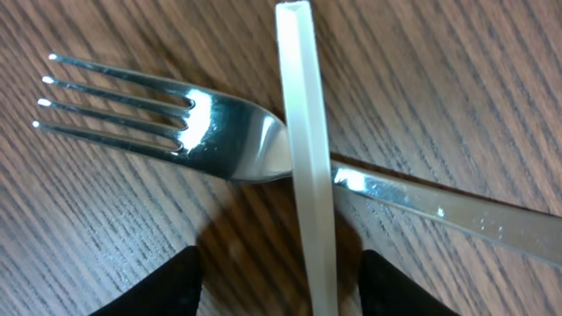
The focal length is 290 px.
The Euclidean distance from the gripper fingertips to the metal fork near <231, 140> is 1.7 inches.
